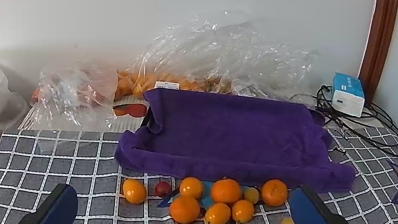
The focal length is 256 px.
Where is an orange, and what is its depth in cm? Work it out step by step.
Position in the image: (225, 191)
Edges: (211, 188), (242, 194)
Apparent span = √((242 - 211)² + (194 - 188)²) = 32 px
Physical span ≈ 4.4 cm
Distance = focal length · physical span / apparent span = 256 · 4.4 / 32 = 35.2 cm
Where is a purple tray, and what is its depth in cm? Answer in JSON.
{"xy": [230, 136], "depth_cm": 47.4}
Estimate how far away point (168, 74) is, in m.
0.590
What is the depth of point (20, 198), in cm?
32.1
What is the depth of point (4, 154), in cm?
38.6
